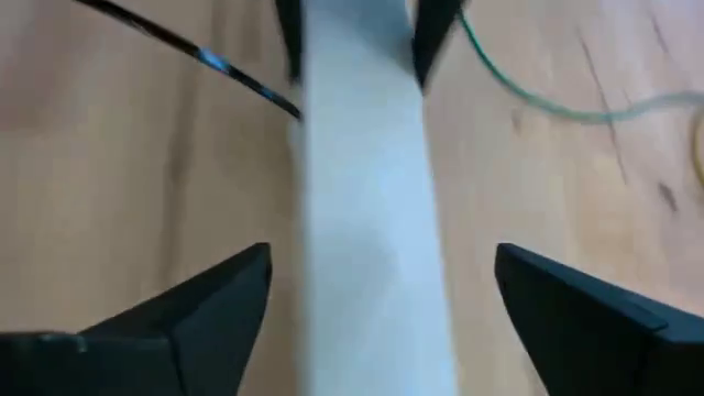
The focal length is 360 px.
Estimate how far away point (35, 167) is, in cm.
16.6
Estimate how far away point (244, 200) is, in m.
0.18
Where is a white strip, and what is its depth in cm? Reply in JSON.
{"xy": [377, 350], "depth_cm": 10.8}
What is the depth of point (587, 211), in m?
0.20
